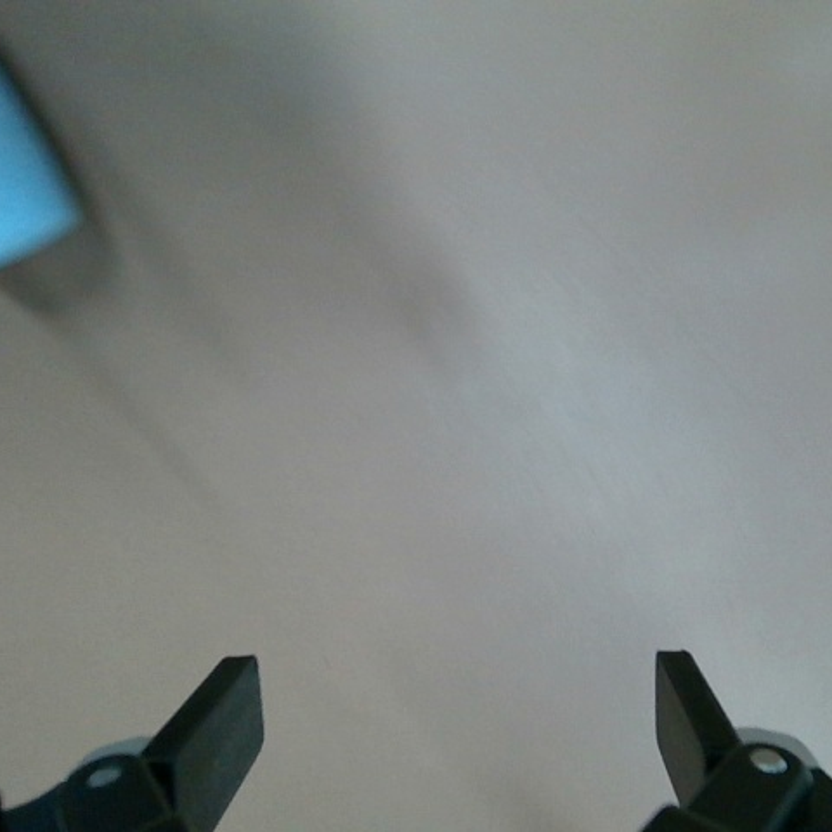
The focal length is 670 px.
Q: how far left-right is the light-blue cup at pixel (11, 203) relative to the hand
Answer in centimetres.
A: Left: 18.6 cm.
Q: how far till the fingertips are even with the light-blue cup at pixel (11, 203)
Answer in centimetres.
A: 12.2 cm.
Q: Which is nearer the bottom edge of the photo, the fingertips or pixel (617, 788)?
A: Pixel (617, 788).
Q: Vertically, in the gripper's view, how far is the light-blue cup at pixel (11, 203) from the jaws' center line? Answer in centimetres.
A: Up: 13.3 cm.
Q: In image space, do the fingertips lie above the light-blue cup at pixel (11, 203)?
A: No.
